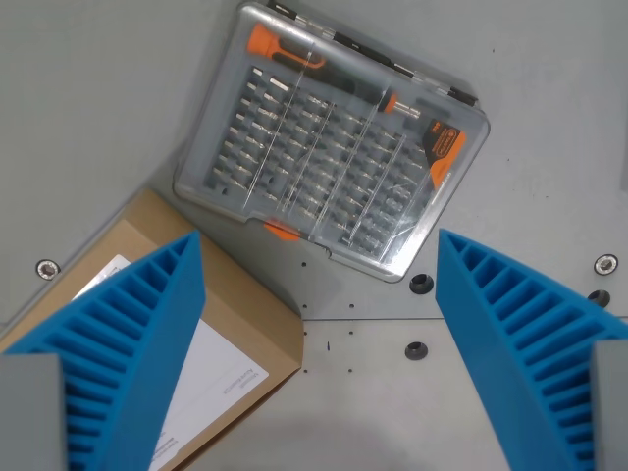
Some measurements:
The actual distance between the grey metal table at (88, 98) and the brown cardboard box at (250, 329) is close to 18 cm.
Relative to the camera, the grey metal table at (88, 98) sits at a depth of 39 cm.
Going straight from the spot at (213, 184) to the spot at (217, 336) covers 10 cm.
